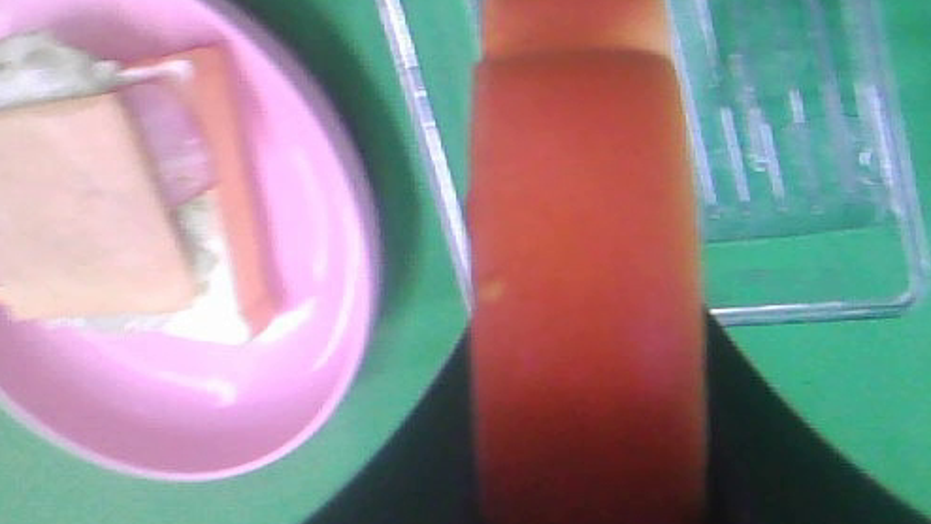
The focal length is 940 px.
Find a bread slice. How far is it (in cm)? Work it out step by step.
Position in the image: (72, 227)
Opposite edges: (54, 102), (93, 316)
Size in the image = sqrt((93 - 54)**2 + (316 - 102)**2) = 218 px
Physical size ~ 8.0 cm
Depth = focal length * physical size / size in the image = 940 * 8.0 / 218 = 34.5 cm
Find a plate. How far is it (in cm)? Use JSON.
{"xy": [161, 406], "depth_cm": 38.5}
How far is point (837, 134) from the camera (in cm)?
29.3
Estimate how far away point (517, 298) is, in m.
0.076
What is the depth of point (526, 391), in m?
0.075
